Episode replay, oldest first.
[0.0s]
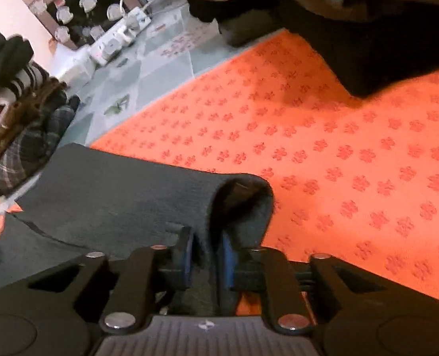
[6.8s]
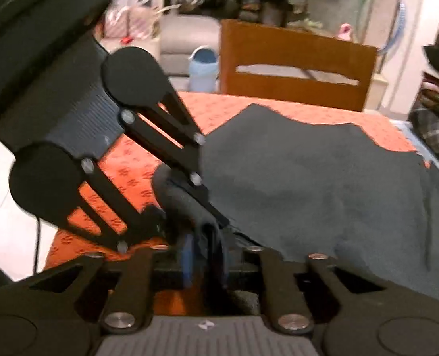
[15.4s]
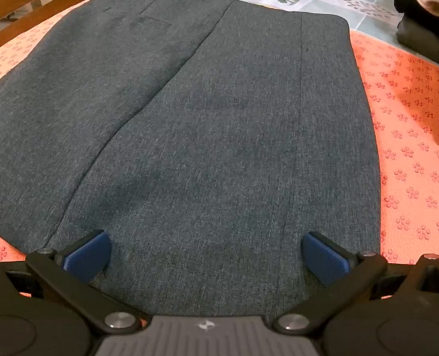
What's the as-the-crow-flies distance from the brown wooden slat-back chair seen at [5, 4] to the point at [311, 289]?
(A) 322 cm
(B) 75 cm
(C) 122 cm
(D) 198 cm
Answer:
B
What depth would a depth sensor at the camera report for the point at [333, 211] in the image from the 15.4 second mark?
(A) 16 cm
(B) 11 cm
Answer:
A
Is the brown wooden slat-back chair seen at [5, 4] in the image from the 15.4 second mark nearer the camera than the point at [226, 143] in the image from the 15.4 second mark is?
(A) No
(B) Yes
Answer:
A
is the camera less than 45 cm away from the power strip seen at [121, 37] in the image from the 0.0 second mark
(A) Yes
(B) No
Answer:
B
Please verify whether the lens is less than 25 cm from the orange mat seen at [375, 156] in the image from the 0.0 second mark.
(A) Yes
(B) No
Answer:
A
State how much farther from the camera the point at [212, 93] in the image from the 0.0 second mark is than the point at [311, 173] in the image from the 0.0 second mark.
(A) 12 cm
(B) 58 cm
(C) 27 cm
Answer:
A
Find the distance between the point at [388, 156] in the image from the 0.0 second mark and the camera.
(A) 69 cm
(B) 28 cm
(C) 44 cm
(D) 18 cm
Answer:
D
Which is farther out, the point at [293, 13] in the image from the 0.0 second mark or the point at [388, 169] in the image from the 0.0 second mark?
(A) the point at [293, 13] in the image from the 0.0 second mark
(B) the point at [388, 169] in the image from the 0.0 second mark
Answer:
A
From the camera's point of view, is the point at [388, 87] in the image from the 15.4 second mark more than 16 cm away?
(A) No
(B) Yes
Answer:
B
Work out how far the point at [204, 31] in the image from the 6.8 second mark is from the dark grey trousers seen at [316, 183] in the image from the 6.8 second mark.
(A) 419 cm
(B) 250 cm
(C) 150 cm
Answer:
B
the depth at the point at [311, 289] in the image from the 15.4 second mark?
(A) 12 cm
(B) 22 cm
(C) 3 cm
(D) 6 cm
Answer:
A
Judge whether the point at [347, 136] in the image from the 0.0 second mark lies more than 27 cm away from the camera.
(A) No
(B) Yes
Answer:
A
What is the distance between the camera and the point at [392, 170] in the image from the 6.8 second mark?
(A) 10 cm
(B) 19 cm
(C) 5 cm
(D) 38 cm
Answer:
D
